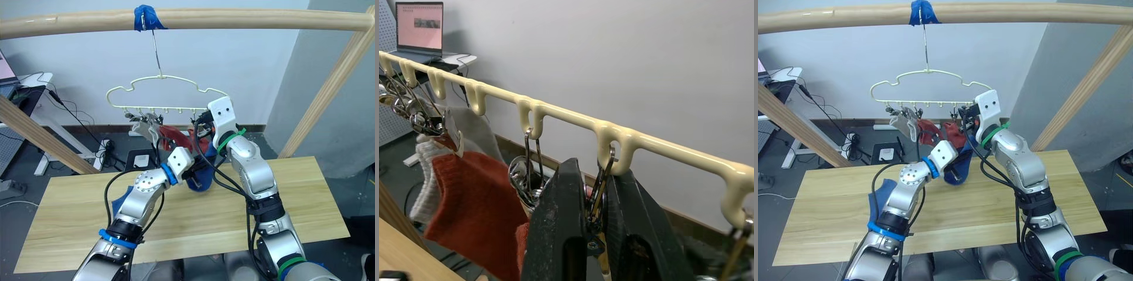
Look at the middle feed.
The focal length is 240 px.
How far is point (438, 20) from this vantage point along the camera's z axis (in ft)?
3.32

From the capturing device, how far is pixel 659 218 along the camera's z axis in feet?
0.22

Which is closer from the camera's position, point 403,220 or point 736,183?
point 736,183

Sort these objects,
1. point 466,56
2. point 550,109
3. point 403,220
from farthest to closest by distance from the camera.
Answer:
point 466,56, point 403,220, point 550,109

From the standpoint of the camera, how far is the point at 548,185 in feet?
0.26

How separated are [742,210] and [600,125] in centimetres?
5.3

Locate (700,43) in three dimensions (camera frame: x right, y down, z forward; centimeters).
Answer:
(37.6, -27.3, 64.8)

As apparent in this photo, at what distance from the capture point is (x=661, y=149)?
76 millimetres

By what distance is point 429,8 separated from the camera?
102.4 cm

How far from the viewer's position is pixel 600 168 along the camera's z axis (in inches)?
3.45

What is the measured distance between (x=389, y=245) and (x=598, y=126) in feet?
1.28

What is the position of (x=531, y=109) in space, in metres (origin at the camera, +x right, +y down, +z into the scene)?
(-0.015, -0.013, 0.098)

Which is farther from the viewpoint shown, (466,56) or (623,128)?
(466,56)

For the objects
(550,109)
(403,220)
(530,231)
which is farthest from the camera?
(403,220)

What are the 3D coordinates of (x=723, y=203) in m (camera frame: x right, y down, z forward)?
(0.051, 0.021, 0.075)

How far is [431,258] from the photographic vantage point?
304mm

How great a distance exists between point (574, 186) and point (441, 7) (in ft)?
4.01

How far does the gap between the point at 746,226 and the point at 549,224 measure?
0.06m

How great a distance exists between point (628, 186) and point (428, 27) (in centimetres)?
127.3

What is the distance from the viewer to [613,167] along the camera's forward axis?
0.08m

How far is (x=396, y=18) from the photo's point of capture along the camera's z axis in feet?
3.65

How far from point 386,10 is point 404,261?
1.40 metres

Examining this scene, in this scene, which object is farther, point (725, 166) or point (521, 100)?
point (521, 100)
